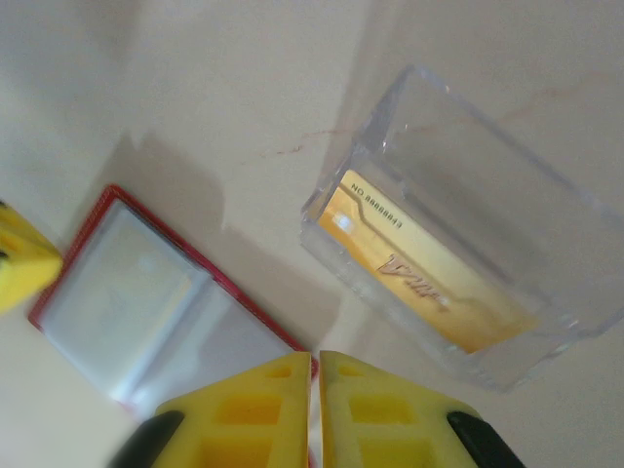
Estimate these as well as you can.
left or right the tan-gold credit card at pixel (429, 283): Right
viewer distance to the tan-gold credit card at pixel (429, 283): 15.0 cm
